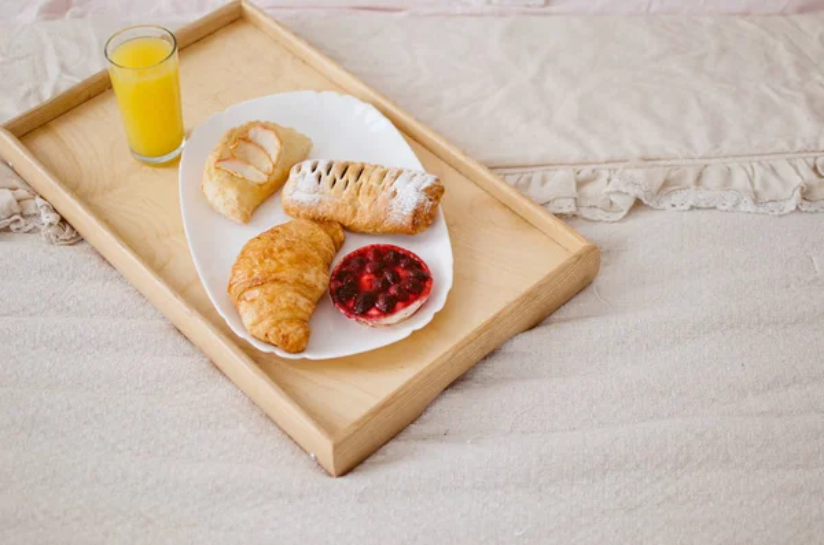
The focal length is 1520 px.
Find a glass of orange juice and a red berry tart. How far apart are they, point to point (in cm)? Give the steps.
Glass of orange juice: pixel (147, 91), depth ≈ 134.1 cm
Red berry tart: pixel (381, 284), depth ≈ 124.8 cm
Gap in the image plane ≈ 26.8 cm
Depth gap = 134.1 - 124.8 = 9.3 cm
Total distance = √(gap in the image plane² + depth gap²) = √(26.8² + 9.3²) = 28.4 cm
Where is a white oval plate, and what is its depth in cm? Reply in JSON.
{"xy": [331, 143], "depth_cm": 140.6}
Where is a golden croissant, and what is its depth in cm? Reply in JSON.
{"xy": [284, 280], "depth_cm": 124.4}
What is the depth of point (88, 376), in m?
1.255
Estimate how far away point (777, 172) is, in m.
1.453
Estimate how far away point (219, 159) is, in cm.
133.7
